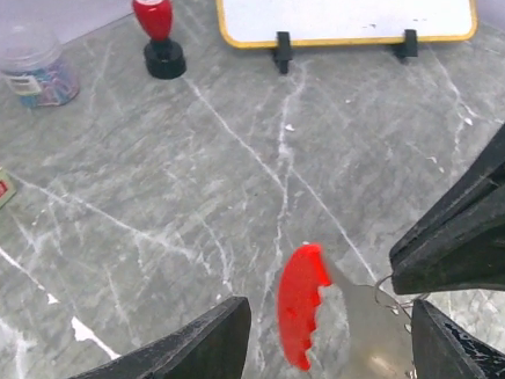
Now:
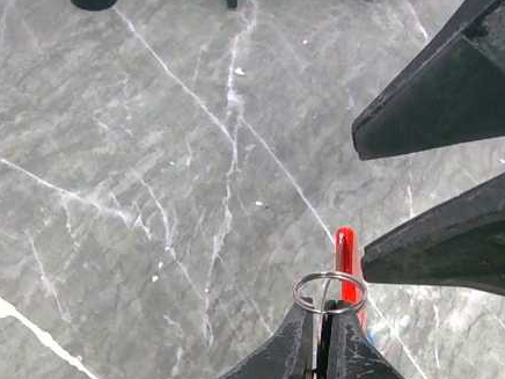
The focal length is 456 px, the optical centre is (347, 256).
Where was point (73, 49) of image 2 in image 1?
[148, 111]
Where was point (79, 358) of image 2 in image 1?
hidden
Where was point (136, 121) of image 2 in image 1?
[199, 171]
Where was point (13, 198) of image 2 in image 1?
[94, 237]
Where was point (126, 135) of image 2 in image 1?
[191, 183]
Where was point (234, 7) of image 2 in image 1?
[285, 73]
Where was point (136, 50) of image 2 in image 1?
[200, 111]
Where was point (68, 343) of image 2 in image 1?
hidden
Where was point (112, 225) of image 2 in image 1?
[178, 261]
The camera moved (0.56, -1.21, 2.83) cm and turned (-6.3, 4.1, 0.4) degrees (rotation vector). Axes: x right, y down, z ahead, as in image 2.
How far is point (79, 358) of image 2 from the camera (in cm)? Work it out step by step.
In image 1: hidden, so can't triangulate
Depth ~ 27.7 cm
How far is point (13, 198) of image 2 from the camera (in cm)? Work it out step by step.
In image 1: (94, 237)
Lens distortion: too large to triangulate
Depth ~ 31.6 cm
